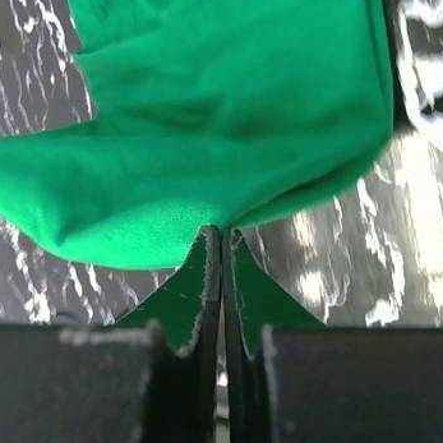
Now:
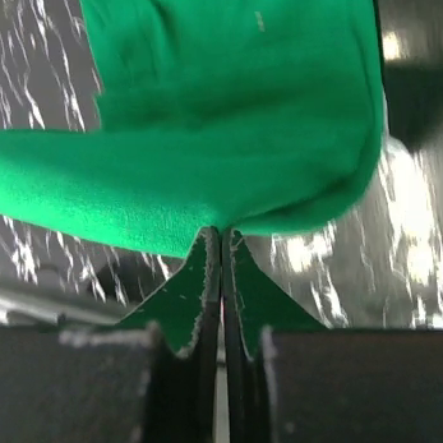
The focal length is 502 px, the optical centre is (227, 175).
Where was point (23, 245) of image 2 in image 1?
[38, 293]
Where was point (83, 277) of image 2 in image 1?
hidden
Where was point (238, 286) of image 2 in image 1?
on the gripper
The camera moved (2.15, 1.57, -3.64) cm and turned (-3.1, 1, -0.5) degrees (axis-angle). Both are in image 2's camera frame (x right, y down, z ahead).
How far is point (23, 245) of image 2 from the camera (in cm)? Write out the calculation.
Same point in image 1: (38, 293)
Lens distortion: small
With the camera's turn undone = (38, 293) rotated by (3.1, -1, 0.5) degrees = (29, 264)
Shift in y = 264 − 245 = 19 px
Pixels from centre = 264 − 175 = 89 px
Depth = (focal length × move down − pixels from centre × move ahead) / shift = (502 × 1.57 − 89 × (-3.64)) / 19 = (788.14 − (-323.96)) / 19 = 1112.1 / 19 = 58.5 cm
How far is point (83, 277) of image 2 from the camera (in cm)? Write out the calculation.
Same point in image 1: hidden, so can't triangulate
Depth ≈ 52.2 cm
